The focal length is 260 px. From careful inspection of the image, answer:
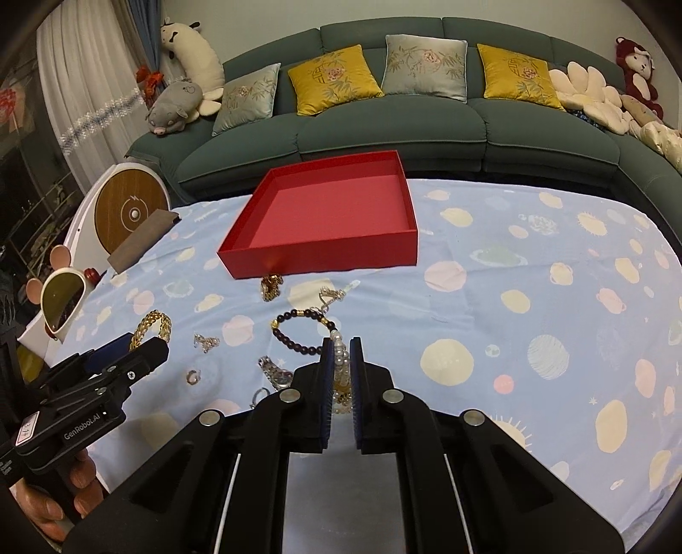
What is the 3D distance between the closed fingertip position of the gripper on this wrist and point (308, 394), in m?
0.054

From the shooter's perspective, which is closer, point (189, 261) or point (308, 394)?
point (308, 394)

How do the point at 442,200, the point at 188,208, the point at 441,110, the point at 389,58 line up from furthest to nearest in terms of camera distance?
the point at 389,58 > the point at 441,110 > the point at 188,208 > the point at 442,200

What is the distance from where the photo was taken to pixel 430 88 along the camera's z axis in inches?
36.36

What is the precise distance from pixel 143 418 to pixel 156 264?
1.001 ft

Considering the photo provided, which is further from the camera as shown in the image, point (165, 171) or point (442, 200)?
point (165, 171)

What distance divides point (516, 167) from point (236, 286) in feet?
3.322

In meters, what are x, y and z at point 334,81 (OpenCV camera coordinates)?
(-0.030, -0.929, 0.997)

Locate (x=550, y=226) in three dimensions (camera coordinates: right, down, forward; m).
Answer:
(0.302, -0.071, 0.285)

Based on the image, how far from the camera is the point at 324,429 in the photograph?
64mm

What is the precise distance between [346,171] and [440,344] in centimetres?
35.2

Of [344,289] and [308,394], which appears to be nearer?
[308,394]

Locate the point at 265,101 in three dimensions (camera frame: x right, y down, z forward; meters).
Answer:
(-0.393, -0.911, 1.107)

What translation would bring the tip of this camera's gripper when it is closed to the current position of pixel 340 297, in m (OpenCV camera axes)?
(-0.002, -0.014, 0.150)

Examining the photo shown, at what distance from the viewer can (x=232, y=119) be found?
3.822ft

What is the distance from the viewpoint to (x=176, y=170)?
3.589 feet

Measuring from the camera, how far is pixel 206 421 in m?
0.057

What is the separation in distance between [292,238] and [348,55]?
123.8 cm

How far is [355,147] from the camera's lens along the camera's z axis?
0.852m

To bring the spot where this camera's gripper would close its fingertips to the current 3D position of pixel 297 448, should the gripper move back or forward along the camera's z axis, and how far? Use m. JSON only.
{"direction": "back", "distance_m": 0.067}

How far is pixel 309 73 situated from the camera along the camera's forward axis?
1025 mm

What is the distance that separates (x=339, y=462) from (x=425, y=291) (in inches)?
7.22

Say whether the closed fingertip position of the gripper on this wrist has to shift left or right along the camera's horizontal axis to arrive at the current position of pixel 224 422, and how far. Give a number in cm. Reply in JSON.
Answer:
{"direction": "left", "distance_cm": 3.3}

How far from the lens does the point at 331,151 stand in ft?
2.896

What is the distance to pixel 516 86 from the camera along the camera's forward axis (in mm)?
755

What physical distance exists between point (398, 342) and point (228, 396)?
173 millimetres

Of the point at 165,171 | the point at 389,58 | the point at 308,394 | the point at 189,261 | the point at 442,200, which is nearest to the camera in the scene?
the point at 308,394
